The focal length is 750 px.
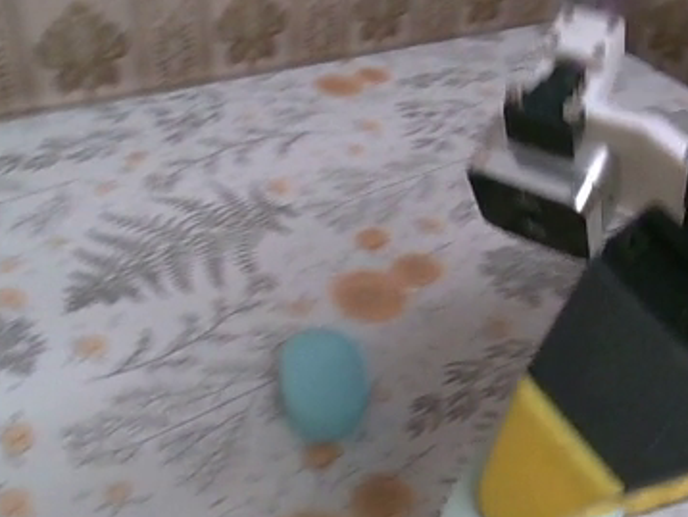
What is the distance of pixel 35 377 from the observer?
37.8 centimetres

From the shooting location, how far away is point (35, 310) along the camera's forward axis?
1.359 feet

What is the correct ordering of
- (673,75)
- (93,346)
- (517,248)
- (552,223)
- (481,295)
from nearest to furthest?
1. (552,223)
2. (93,346)
3. (481,295)
4. (517,248)
5. (673,75)

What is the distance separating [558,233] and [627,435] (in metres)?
0.092

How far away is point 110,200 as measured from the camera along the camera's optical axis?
0.496 m

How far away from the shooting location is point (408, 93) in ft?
2.171

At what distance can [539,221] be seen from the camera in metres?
0.235

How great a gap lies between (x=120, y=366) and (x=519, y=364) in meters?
0.212

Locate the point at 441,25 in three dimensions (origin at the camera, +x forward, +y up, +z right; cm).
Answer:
(79.9, 24.1, 10.3)

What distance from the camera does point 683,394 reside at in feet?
0.505

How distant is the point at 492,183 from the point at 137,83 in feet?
1.561

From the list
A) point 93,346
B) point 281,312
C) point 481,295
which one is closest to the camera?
point 93,346

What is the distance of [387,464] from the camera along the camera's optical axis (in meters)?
0.351

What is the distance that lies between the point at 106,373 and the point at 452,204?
0.262 metres

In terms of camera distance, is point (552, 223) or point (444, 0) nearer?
point (552, 223)

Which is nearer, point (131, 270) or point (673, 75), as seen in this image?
point (131, 270)

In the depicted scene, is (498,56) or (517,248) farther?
(498,56)

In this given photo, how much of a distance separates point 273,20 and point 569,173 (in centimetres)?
51.6

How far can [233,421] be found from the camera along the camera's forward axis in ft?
1.198

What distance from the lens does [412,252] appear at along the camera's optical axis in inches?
19.04

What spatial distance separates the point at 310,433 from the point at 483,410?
0.306 feet

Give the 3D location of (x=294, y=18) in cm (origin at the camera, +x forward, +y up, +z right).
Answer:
(69.4, 21.0, -4.1)

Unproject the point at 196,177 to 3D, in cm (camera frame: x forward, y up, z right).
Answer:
(52.6, 5.3, -9.7)
